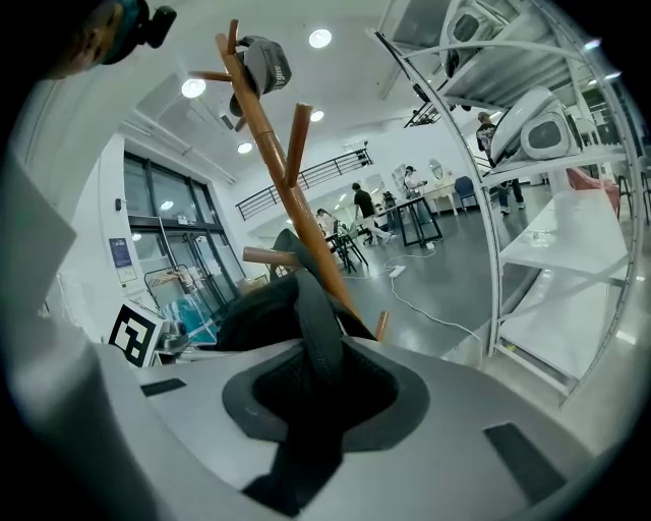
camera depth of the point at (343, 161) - 547.1 cm
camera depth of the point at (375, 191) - 539.5 cm
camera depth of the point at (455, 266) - 126.2 cm
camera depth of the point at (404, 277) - 159.6 cm
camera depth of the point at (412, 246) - 235.6 cm
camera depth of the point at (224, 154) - 390.4 cm
